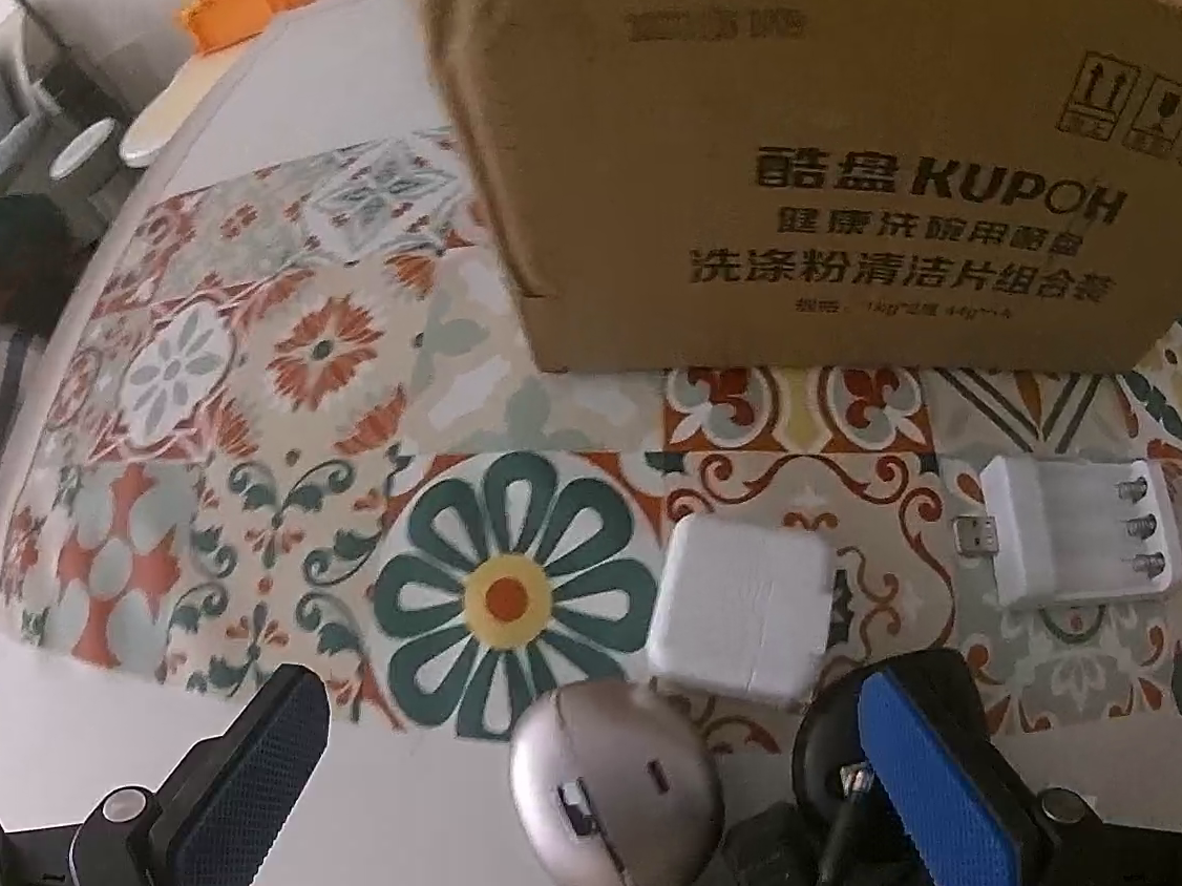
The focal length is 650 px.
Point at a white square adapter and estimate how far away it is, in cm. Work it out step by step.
Location: (743, 609)
Edges: (656, 597), (829, 626)
Size in pixels = √((829 - 656)² + (626 - 597)²) = 175 px
Physical size ≈ 4.4 cm
Depth = focal length × physical size / size in pixels = 650 × 4.4 / 175 = 16.3 cm
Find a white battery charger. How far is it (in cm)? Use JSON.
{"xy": [1074, 530], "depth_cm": 16.7}
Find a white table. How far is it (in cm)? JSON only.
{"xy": [392, 877], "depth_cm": 16.1}
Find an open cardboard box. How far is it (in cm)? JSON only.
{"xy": [853, 121], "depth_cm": 11.1}
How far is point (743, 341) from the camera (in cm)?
19.2
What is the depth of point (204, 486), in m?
0.23
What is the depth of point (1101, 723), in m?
0.15
